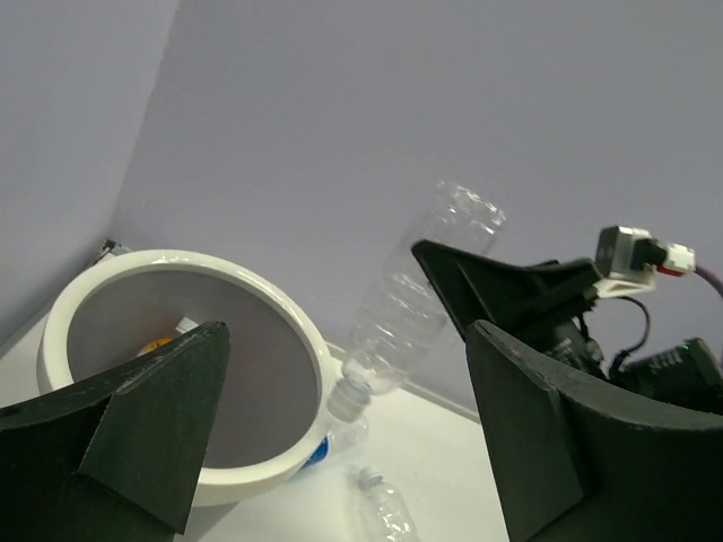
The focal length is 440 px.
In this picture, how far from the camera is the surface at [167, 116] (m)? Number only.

0.675

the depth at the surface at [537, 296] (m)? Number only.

0.290

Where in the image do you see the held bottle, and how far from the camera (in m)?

[418, 294], 0.318 m

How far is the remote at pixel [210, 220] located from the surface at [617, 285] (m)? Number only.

Remote not found

